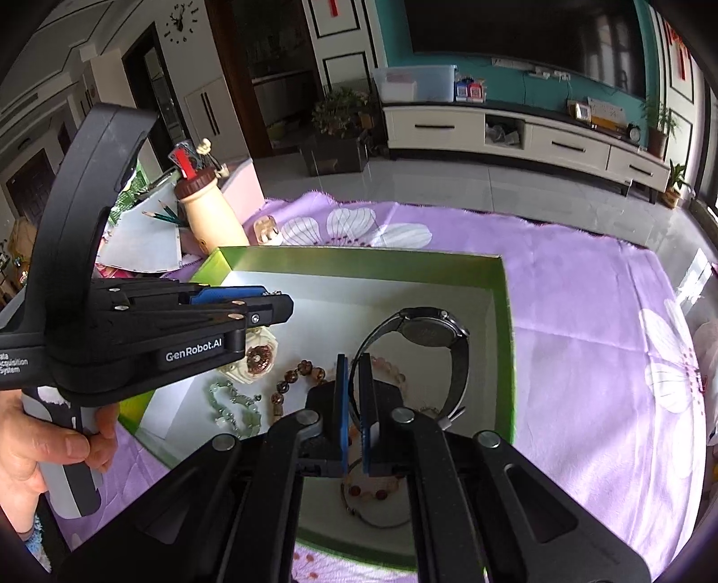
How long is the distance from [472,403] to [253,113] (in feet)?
9.270

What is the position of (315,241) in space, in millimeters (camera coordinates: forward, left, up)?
(370, 54, 68)

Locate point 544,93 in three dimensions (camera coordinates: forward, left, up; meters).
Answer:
(1.102, -1.219, 1.275)

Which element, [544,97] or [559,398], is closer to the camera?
[559,398]

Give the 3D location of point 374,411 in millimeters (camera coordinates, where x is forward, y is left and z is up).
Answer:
(86, -7, -40)

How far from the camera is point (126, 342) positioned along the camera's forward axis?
0.062 metres

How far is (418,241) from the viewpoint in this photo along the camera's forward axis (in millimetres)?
331

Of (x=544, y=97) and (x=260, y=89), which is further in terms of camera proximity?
(x=260, y=89)

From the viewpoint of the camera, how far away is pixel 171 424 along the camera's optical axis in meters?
0.206

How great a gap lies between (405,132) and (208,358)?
67.43 inches

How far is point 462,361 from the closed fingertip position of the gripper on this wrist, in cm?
5.4

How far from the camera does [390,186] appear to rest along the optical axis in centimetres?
140.7

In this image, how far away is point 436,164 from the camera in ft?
4.978

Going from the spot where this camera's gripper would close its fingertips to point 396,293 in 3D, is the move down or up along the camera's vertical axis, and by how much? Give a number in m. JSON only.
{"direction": "up", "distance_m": 0.036}

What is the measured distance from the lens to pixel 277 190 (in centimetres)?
167.7

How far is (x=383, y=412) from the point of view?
0.086 metres

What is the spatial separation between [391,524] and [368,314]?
185mm

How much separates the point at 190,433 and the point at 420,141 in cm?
172.8

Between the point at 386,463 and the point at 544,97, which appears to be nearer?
the point at 386,463

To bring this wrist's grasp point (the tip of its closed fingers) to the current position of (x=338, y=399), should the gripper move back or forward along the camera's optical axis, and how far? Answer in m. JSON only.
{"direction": "back", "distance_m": 0.038}

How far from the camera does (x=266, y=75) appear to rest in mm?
2553

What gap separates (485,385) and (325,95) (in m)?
2.133

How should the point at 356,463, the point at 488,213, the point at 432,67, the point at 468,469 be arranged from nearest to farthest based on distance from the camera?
the point at 468,469, the point at 356,463, the point at 488,213, the point at 432,67

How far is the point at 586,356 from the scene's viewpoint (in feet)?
0.594

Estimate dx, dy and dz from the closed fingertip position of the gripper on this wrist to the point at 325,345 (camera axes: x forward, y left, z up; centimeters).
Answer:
(11.8, 2.8, -1.2)

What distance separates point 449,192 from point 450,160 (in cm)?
43.1

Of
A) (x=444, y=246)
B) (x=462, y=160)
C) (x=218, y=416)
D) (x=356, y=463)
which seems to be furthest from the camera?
(x=462, y=160)
